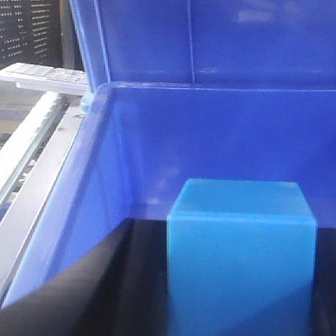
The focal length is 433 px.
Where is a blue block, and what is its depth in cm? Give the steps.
Location: (240, 257)
Endpoints: (168, 264), (313, 268)
Size in pixels = √((313 − 168)² + (268 − 264)²) = 145 px
Actual size ≈ 3.4 cm
Depth = focal length × actual size / size in pixels = 433 × 3.4 / 145 = 10.2 cm
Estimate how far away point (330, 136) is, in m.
0.56
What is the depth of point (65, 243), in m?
0.30
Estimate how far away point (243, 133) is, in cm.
54.9
